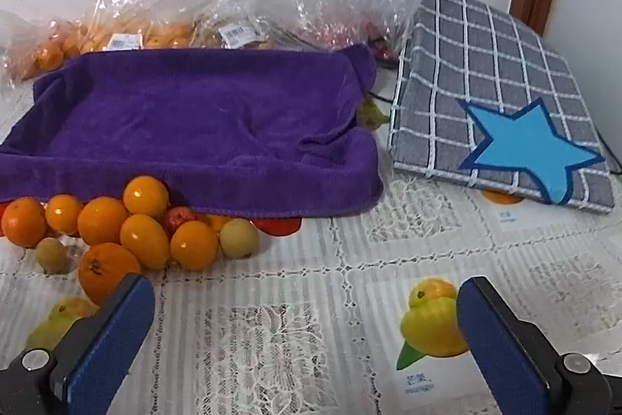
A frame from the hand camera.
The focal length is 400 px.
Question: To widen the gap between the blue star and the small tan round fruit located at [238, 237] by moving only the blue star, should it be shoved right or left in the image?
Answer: right

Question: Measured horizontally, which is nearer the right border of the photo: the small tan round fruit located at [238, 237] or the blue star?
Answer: the blue star

